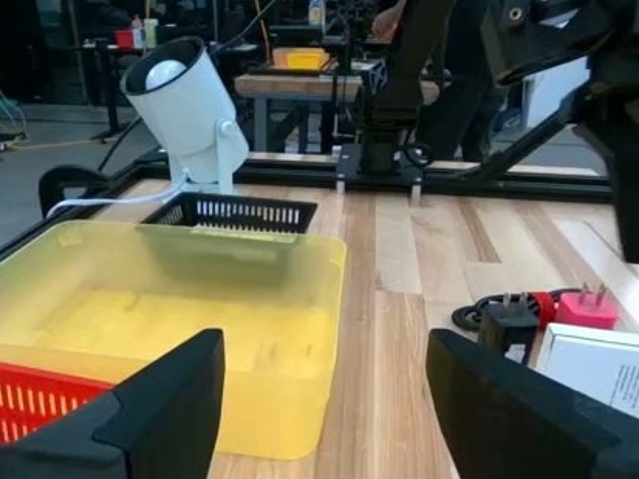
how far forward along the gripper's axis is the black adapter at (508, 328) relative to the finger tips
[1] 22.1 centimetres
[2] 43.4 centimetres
1
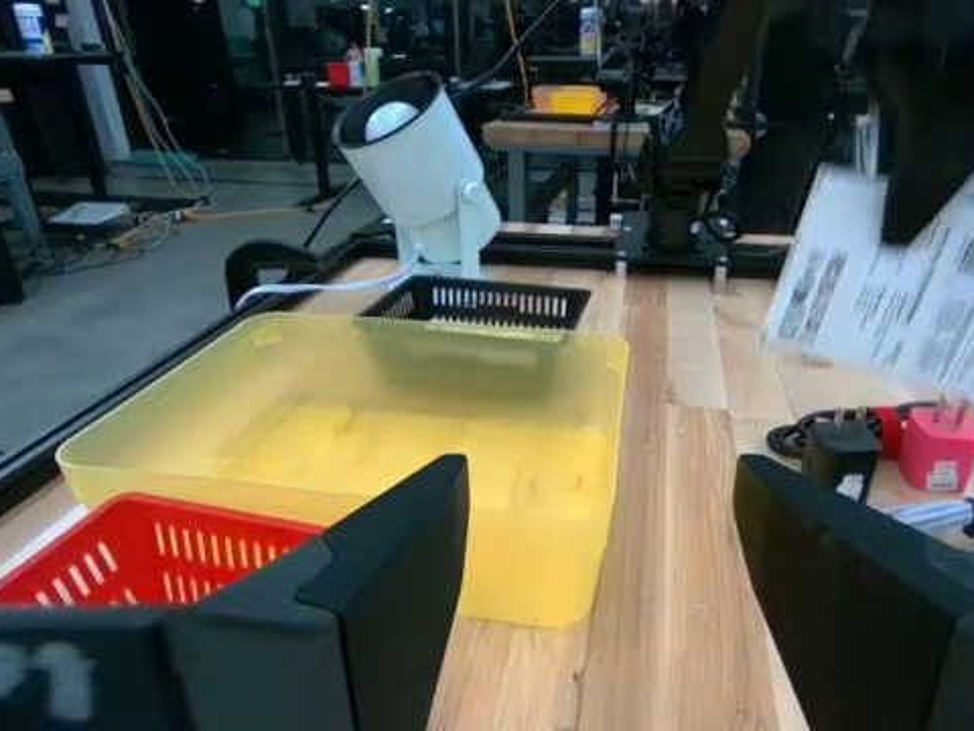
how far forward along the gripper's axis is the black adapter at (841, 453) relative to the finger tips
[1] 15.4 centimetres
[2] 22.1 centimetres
2
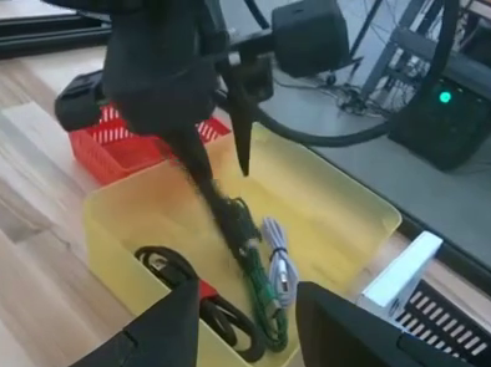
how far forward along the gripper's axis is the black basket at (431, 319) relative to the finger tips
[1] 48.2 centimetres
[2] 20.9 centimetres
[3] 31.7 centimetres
2
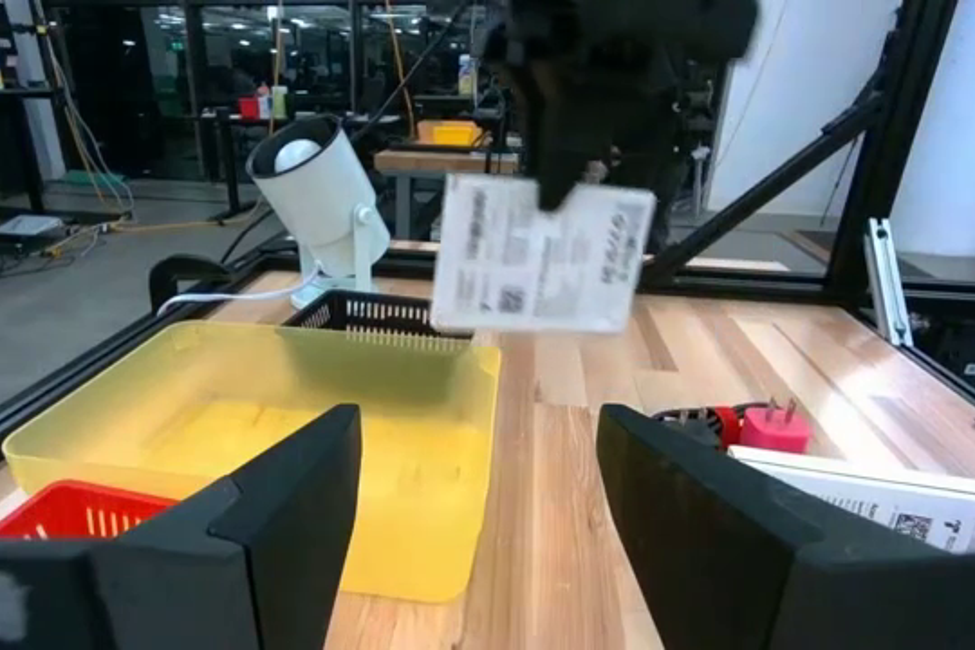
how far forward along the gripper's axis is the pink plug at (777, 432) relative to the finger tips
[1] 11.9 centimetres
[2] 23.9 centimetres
2
